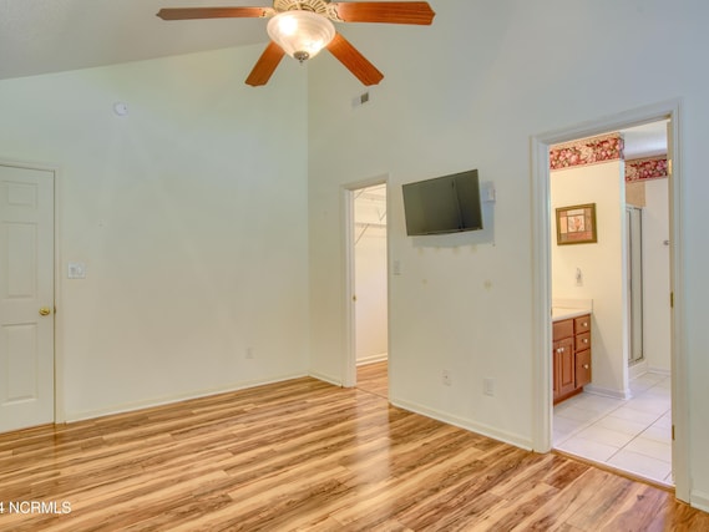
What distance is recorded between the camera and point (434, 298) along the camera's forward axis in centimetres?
342

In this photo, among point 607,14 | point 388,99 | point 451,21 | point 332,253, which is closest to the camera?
point 607,14

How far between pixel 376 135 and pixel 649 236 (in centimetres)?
355

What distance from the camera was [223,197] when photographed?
4257mm

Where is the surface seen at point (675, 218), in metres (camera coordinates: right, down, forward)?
(1.71, -0.25, 2.18)

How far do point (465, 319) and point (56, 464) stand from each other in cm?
298

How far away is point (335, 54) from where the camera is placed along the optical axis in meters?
2.16

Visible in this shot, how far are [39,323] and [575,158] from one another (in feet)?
16.8

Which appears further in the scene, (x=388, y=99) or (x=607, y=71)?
(x=388, y=99)

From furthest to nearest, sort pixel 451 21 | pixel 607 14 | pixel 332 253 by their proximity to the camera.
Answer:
pixel 332 253, pixel 451 21, pixel 607 14

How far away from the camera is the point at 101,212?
11.8 ft

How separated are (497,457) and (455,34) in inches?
122

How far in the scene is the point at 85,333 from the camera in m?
3.51

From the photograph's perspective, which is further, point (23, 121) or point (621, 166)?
point (621, 166)

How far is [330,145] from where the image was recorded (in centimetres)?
449

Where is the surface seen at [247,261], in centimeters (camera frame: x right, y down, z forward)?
(-114, -5, 440)

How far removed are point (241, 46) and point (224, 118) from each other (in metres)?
0.77

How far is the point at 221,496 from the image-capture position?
7.53 ft

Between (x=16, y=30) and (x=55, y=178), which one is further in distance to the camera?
(x=55, y=178)

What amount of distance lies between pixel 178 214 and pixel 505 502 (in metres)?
3.55

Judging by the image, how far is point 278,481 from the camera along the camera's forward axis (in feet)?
8.03

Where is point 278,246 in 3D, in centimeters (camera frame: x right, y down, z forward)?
(-85, -22, 463)

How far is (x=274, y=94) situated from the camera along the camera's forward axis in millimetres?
4581
